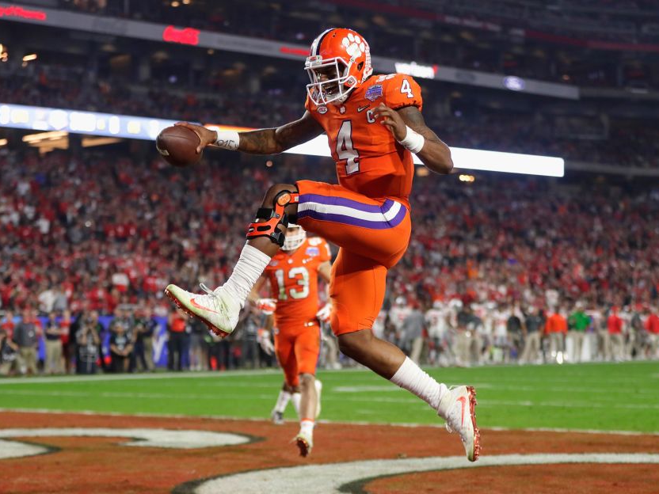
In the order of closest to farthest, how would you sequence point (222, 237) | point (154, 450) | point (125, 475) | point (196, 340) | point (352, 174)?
point (352, 174), point (125, 475), point (154, 450), point (196, 340), point (222, 237)

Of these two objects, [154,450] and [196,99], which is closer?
[154,450]

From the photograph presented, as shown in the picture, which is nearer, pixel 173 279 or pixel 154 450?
pixel 154 450

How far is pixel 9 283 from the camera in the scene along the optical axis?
75.1 feet

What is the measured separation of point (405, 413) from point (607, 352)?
1745 cm

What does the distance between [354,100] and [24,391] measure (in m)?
13.1

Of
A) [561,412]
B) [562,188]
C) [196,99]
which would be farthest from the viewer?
[562,188]

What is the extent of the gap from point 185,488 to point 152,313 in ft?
55.8

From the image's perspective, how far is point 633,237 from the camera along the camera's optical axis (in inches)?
1605

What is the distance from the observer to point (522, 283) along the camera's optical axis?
33102 millimetres

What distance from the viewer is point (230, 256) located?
2803 cm

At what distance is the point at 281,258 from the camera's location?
387 inches

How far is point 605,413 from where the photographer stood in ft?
40.7

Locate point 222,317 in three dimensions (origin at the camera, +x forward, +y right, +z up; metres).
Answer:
(4.52, -0.48, -0.31)

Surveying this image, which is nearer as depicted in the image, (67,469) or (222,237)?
(67,469)

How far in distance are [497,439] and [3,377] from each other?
45.8 ft

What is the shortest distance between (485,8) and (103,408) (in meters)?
35.0

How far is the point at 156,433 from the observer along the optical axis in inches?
404

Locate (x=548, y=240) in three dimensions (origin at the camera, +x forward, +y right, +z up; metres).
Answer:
(37.71, 8.09, 0.25)

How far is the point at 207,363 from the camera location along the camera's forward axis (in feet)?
77.5

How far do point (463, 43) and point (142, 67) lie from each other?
1605 centimetres

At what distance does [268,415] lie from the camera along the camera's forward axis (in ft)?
42.1

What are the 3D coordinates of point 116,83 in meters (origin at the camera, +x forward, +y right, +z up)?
(34.33, -7.20, 5.52)
